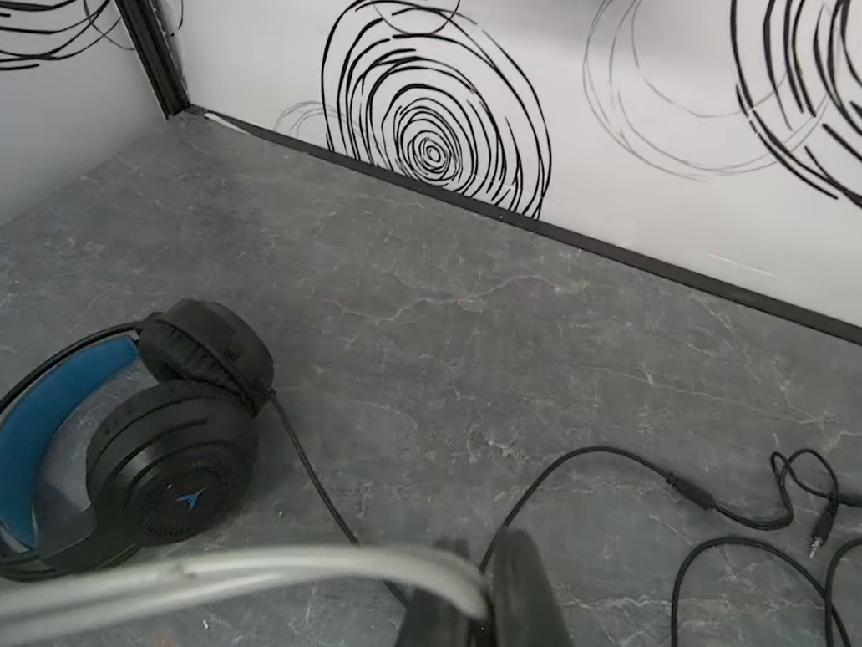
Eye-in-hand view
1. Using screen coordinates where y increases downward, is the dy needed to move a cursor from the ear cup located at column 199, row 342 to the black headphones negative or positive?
Positive
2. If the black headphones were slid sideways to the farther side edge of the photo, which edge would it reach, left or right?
Right
